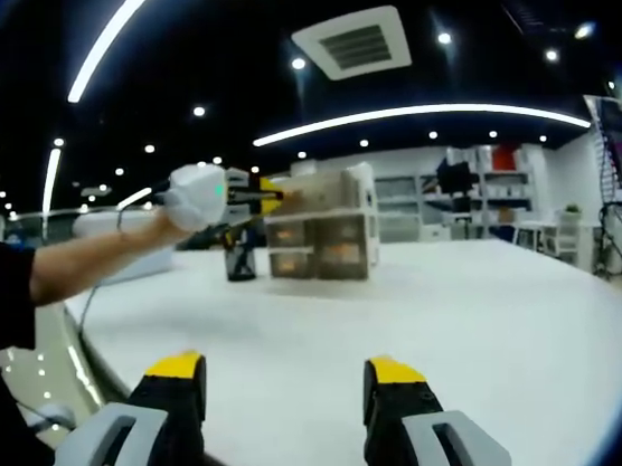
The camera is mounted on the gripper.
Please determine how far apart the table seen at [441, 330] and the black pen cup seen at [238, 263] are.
471 mm.
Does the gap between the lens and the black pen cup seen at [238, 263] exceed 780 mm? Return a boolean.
False
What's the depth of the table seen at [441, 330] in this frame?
221 mm.
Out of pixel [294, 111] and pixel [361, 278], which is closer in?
Pixel [361, 278].
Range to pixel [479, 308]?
252 mm.
